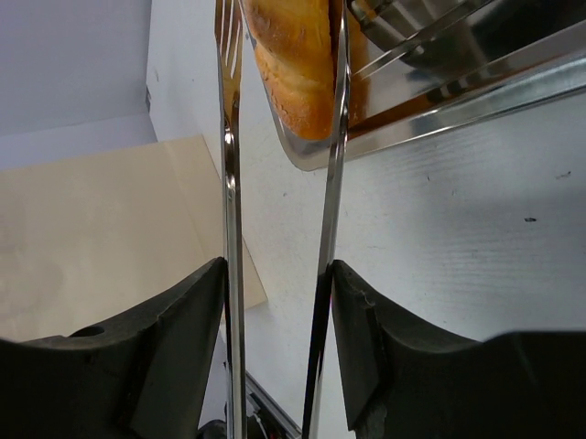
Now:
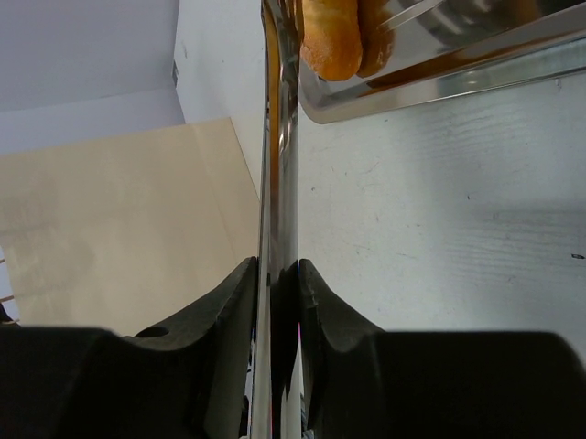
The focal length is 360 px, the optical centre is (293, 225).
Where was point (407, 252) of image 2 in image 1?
[377, 243]
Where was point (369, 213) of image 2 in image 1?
[338, 210]
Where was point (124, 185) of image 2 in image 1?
[95, 203]
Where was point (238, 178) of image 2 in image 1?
[212, 194]
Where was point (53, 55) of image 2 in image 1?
[21, 82]
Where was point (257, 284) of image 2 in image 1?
moved
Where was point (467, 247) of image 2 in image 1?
[431, 228]
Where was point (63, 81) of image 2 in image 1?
[32, 109]
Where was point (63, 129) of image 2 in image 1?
[33, 157]
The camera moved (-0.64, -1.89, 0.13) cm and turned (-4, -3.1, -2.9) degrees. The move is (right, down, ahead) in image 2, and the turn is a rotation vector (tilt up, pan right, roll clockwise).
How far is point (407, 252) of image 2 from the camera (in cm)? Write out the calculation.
Match in image 1: (377, 243)
Lens distortion: small
Without the rotation = (377, 243) rotated by (4, 3.1, 2.9) degrees = (397, 223)
Shift in y = 223 - 252 = -29 px
Pixels from centre = 223 - 225 = -2 px
Depth = (focal length · move down - pixels from centre · move ahead) / shift = (360 · (-1.89) - (-2) · 0.13) / (-29) = (-680.4 - (-0.26)) / (-29) = -680.14 / (-29) = 23.5 cm
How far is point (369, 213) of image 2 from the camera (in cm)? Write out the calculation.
Match in image 1: (338, 210)
Lens distortion: small
Without the rotation = (338, 210) rotated by (4, 3.1, 2.9) degrees = (360, 187)
Shift in y = 187 - 213 = -26 px
Pixels from centre = 187 - 225 = -38 px
Depth = (focal length · move down - pixels from centre · move ahead) / shift = (360 · (-1.89) - (-38) · 0.13) / (-26) = (-680.4 - (-4.94)) / (-26) = -675.46 / (-26) = 26.0 cm
